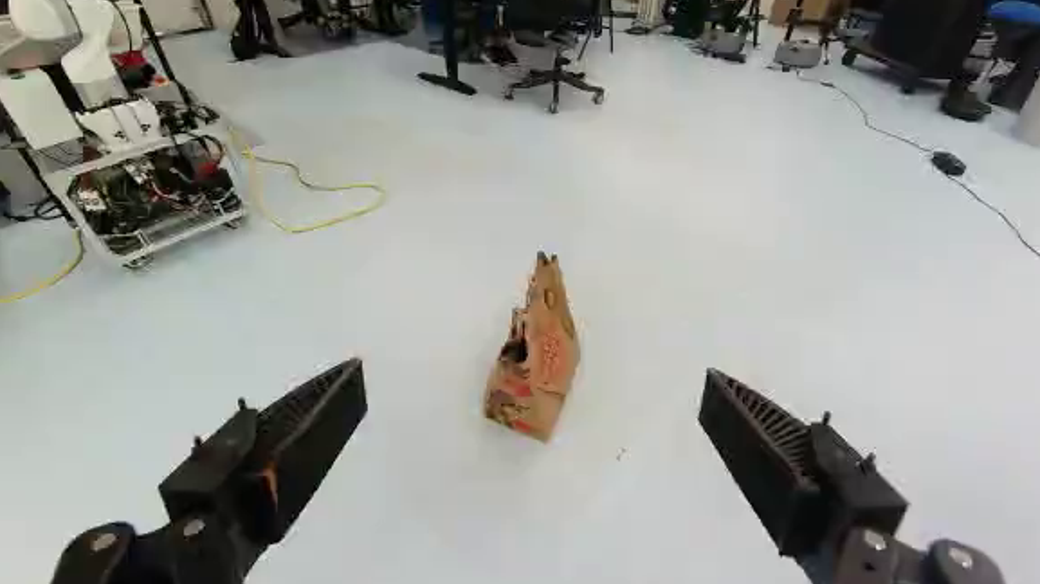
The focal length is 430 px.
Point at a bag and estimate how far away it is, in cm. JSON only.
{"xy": [534, 372], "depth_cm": 97.2}
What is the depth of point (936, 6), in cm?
315.0
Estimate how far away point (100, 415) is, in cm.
111.3
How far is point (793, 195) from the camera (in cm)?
206.7
